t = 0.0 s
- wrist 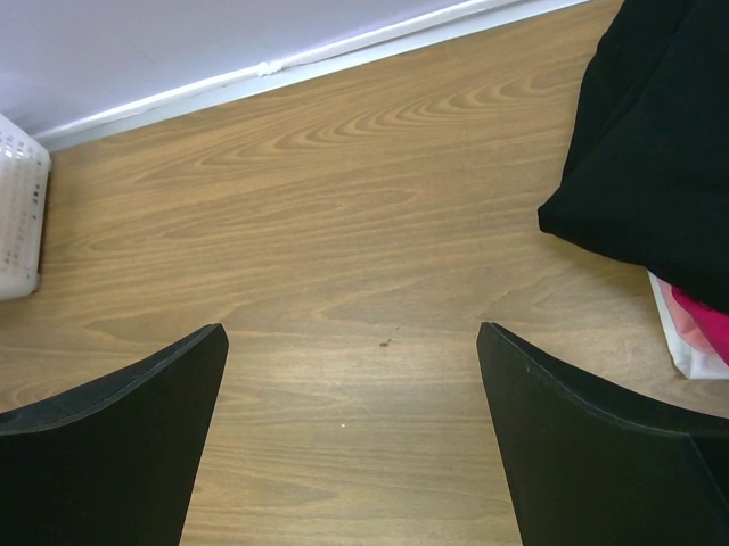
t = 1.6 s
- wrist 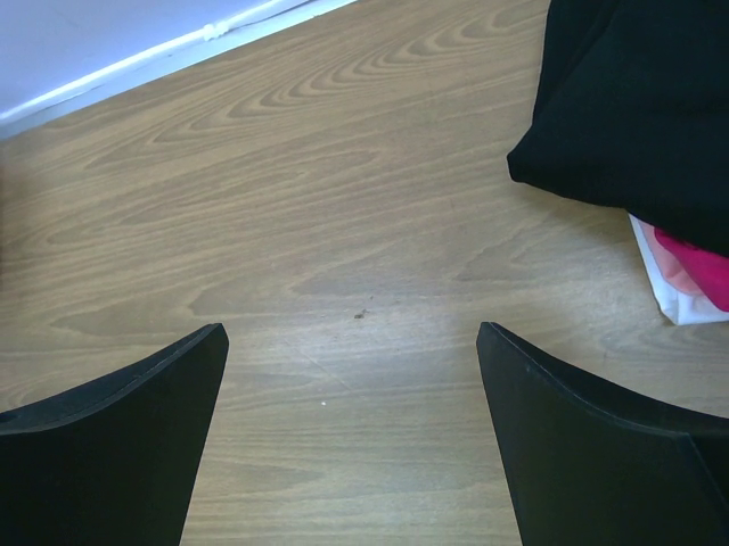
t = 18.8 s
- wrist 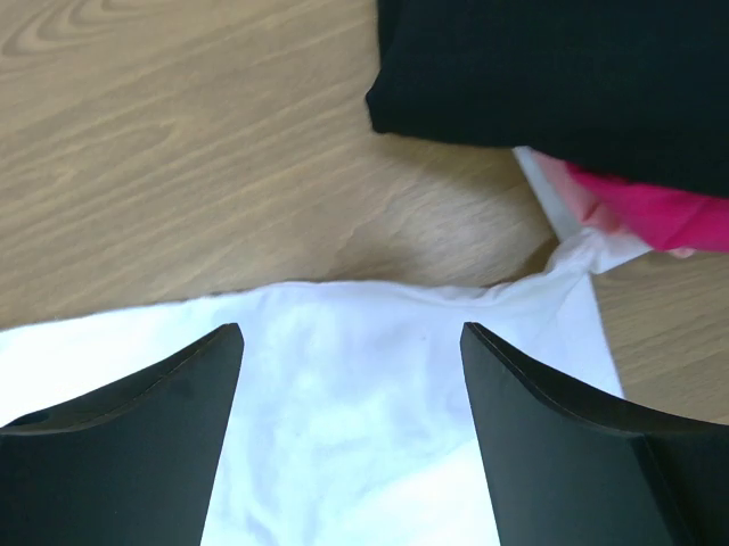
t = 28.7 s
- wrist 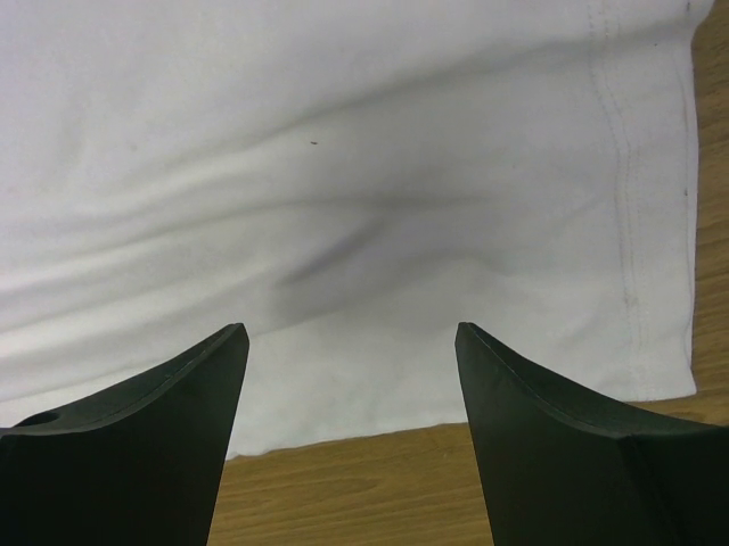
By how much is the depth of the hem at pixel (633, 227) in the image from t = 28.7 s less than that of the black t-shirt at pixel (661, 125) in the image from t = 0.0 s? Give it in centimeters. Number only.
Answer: 8.5
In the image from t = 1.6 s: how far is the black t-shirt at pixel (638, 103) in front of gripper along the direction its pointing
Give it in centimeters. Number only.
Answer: 11.6
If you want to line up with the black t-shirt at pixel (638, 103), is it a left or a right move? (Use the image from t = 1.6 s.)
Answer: right
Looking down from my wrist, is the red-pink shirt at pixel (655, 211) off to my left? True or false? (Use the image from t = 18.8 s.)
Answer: False.
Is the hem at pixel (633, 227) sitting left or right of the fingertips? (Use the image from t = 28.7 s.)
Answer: right
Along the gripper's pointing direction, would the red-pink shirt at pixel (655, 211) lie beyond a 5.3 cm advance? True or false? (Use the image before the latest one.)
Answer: False.
